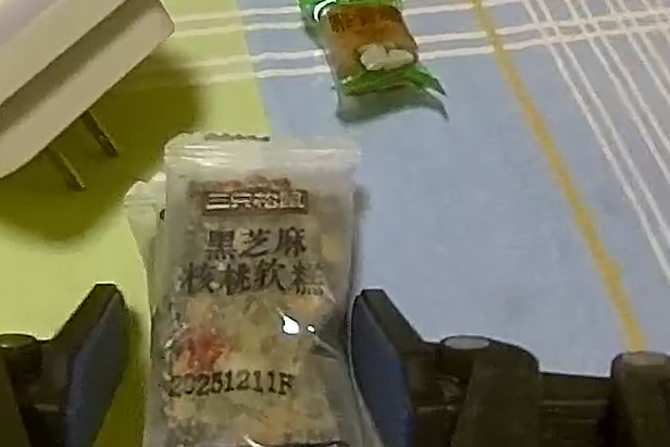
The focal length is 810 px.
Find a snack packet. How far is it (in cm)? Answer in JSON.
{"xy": [370, 51], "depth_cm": 20.6}
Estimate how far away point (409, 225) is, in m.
0.189
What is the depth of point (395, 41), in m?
0.209
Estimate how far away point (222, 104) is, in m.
0.211
